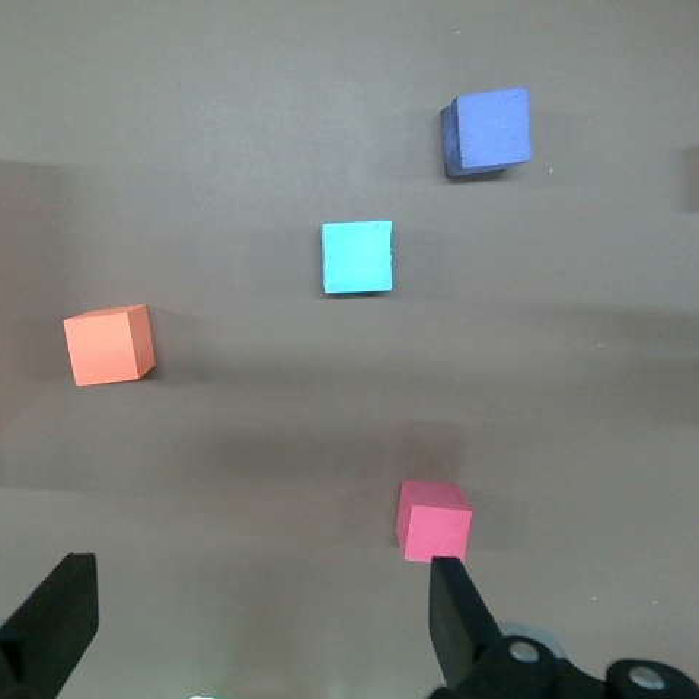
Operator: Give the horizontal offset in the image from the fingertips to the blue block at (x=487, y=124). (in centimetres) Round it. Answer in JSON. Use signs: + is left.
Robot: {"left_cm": -16}
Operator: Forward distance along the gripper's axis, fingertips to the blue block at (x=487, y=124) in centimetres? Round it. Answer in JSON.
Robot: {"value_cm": 32}
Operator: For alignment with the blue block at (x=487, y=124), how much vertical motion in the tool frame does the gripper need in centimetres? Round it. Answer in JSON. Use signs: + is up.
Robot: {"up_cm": 23}
